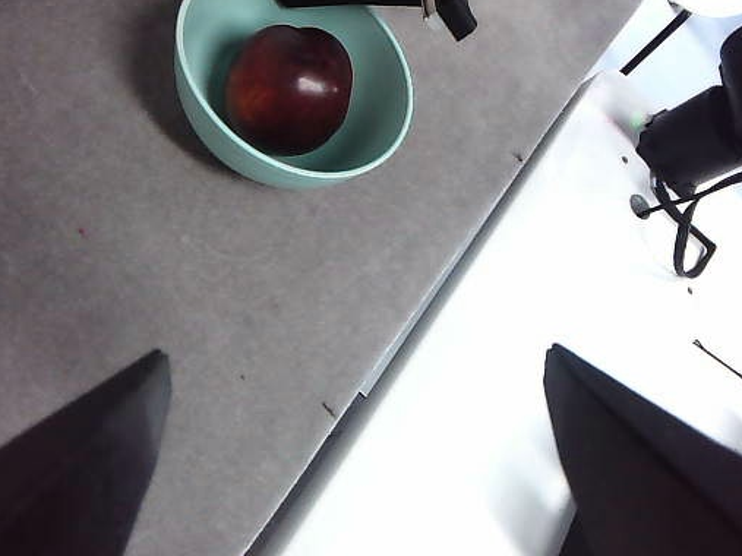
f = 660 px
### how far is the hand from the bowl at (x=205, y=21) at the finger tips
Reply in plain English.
That's about 0.244 m.

